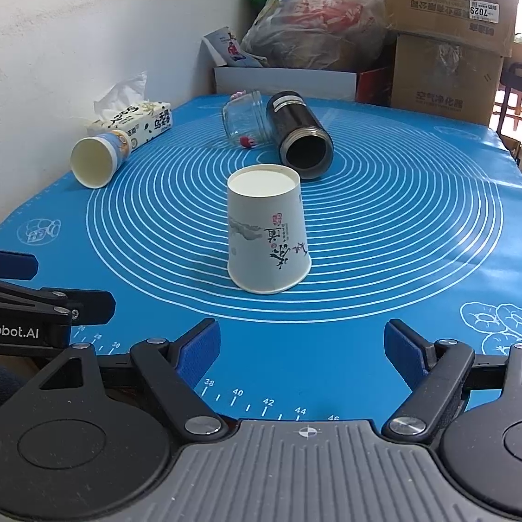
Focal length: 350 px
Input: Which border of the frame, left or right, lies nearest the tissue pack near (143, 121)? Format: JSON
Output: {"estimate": "left"}
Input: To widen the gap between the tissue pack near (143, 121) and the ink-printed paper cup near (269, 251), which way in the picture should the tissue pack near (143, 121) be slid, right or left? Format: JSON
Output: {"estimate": "left"}
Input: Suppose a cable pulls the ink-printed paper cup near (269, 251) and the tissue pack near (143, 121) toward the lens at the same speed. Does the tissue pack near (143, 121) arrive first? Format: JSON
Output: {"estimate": "no"}
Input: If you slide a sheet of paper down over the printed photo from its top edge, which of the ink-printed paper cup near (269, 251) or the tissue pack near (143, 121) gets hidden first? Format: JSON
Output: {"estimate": "the tissue pack"}
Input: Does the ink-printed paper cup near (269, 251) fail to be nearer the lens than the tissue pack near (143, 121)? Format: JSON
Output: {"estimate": "no"}
